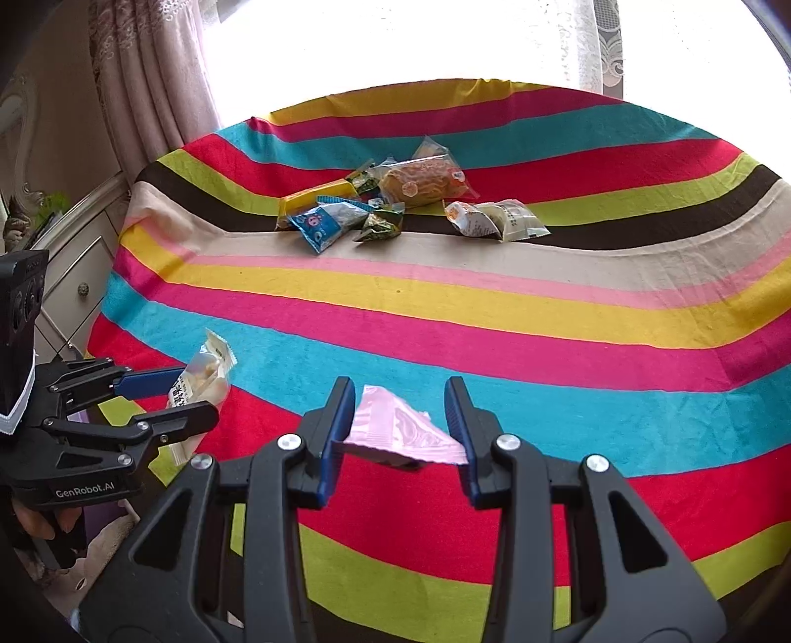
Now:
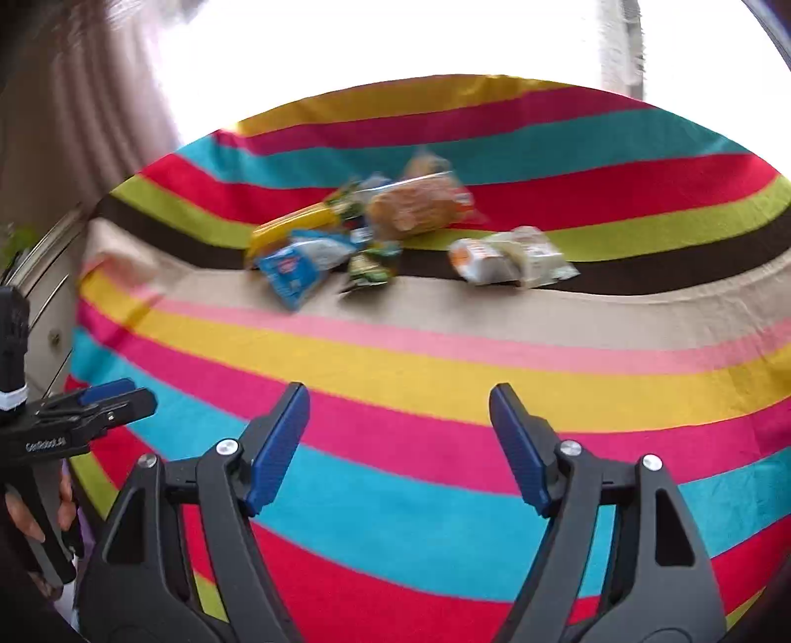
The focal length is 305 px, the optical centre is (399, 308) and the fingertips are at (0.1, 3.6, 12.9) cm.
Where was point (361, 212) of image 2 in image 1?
[375, 186]
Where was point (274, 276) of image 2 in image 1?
[302, 229]
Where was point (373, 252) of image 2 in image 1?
[384, 211]
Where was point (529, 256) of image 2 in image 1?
[508, 216]
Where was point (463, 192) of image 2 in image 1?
[460, 171]
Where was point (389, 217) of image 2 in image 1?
[397, 187]
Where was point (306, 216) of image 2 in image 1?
[330, 187]
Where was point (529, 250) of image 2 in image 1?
[508, 212]
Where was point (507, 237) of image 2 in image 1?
[493, 204]
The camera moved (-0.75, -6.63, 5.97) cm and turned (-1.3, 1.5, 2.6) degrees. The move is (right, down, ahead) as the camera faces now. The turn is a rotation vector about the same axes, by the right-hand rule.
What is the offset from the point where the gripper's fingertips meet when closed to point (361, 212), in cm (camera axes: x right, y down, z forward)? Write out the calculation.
Match in image 1: (375, 186)
Lens distortion: too large to triangulate
Depth ≈ 32.9 cm
Right of the camera ≈ -4.3 cm
Down from the camera ≈ -10.8 cm
Offset = (right, down, depth) - fingertips = (-4.3, -10.8, 32.9) - (0.1, 3.6, 12.9) = (-4.4, -14.4, 20.0) cm
Between the fingers? no
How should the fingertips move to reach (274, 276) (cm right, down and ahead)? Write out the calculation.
Match in image 1: (302, 229)
Lens distortion: too large to triangulate
Depth ≈ 28.1 cm
Right of the camera ≈ -12.3 cm
Down from the camera ≈ -3.1 cm
Offset = (right, down, depth) - fingertips = (-12.3, -3.1, 28.1) - (0.1, 3.6, 12.9) = (-12.4, -6.7, 15.2) cm
Between the fingers? no
